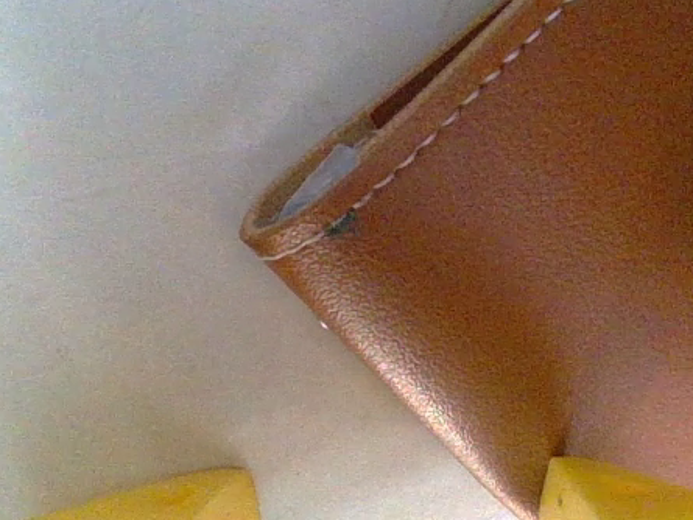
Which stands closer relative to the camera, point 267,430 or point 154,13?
point 154,13

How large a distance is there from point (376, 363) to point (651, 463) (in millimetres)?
52

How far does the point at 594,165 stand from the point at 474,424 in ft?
0.120

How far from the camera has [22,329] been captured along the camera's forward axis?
7.3 centimetres

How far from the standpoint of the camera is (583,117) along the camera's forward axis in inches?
2.73

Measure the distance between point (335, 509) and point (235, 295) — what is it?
0.041 metres

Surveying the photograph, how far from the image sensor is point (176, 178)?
2.85 inches

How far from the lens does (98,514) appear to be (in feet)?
0.246

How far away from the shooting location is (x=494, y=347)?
0.077 metres

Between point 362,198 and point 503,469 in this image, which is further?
point 503,469

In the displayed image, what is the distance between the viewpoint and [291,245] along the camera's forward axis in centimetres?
6.4

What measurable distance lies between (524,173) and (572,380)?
32 mm

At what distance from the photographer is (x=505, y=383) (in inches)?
3.13

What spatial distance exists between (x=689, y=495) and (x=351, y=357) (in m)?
0.047

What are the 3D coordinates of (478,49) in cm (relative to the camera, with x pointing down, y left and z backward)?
(-2.2, -1.4, -6.4)

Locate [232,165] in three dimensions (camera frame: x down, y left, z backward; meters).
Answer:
(-0.011, 0.013, -0.074)

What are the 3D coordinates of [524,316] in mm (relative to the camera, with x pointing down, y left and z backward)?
(7, -22, -76)

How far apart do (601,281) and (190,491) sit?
0.060m

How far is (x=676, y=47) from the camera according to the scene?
0.228ft

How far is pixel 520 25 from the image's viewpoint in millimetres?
64
